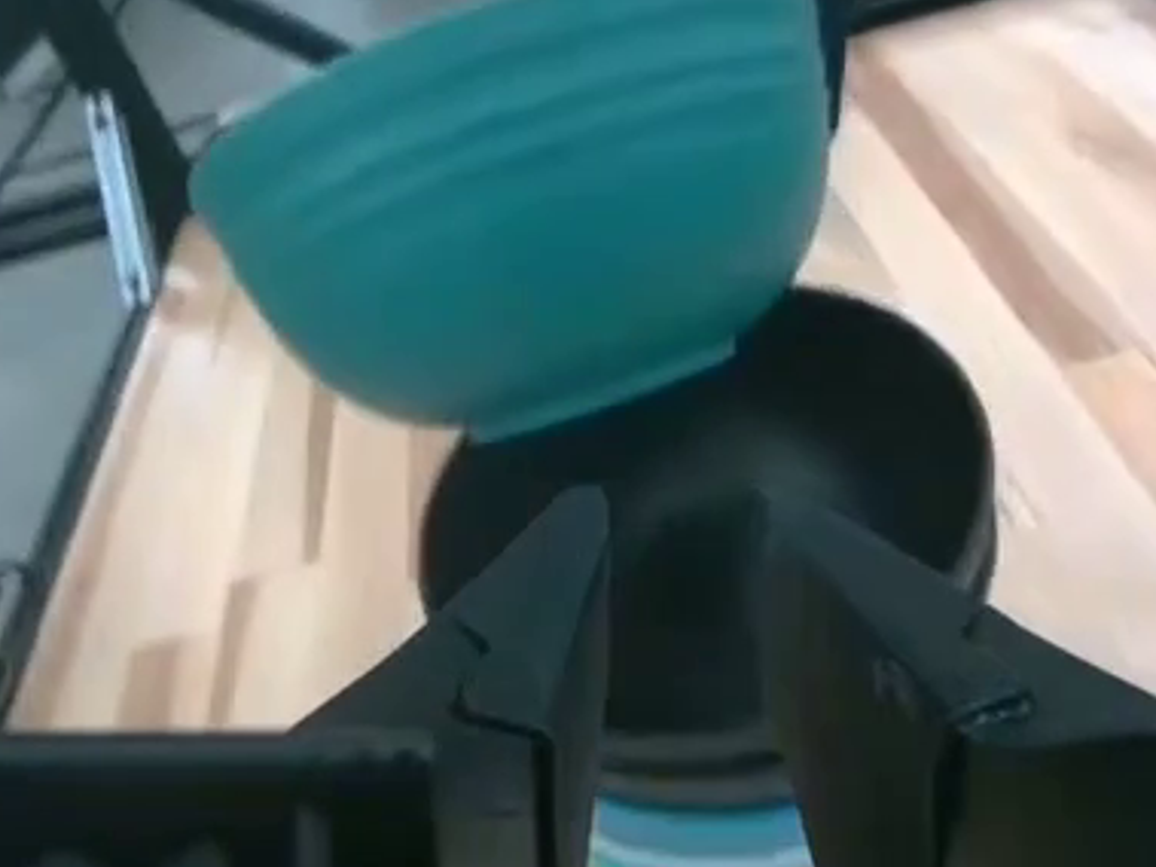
> From what you can see, is the top blue bowl at (510, 212) too wide to fit between fingers opened to 20cm?
No.
> To be horizontally centred in the wrist-camera photo, does the black bowl at (831, 419) need to move right or left?
Left.
> From the camera's view, to reach the black bowl at (831, 419), which way must the top blue bowl at (510, 212) travel horizontally?
Right.
> Seen from the camera, does the black bowl at (831, 419) have to move closer or farther to get over to the top blue bowl at (510, 212)?
Closer.
